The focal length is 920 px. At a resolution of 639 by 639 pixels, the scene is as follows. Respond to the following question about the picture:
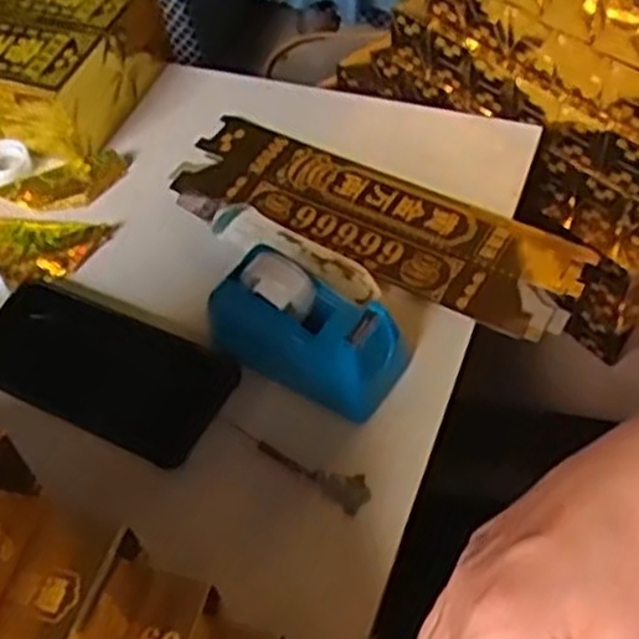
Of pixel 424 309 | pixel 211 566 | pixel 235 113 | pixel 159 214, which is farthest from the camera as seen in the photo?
pixel 235 113

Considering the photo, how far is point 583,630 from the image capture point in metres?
0.282

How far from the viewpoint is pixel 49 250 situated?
63.6cm

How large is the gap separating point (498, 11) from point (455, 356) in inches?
10.94

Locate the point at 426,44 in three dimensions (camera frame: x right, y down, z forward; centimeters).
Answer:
(8.5, -21.8, 72.9)

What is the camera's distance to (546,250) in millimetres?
592

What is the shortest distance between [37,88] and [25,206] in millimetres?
82

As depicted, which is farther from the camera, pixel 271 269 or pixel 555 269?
pixel 555 269

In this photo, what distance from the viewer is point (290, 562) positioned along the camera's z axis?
49.1cm

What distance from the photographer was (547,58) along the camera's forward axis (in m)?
0.648

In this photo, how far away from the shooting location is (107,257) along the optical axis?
2.062 feet

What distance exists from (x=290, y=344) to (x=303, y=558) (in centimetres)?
11.7

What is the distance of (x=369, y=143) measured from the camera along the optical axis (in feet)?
2.265

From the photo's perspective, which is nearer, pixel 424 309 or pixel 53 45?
pixel 424 309

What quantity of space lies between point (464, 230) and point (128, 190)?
24.1 cm

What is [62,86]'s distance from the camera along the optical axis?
65.5cm

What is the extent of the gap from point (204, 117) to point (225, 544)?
1.133 feet

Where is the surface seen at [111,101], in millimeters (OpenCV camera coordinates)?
(-154, -162, 699)

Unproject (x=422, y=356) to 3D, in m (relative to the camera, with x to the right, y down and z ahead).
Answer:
(0.061, 0.022, 0.546)

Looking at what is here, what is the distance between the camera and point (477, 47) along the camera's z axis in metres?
0.694

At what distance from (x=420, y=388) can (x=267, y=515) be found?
0.371ft

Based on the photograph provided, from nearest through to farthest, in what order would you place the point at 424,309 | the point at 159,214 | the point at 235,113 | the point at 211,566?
the point at 211,566
the point at 424,309
the point at 159,214
the point at 235,113

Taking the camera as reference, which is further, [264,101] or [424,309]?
[264,101]
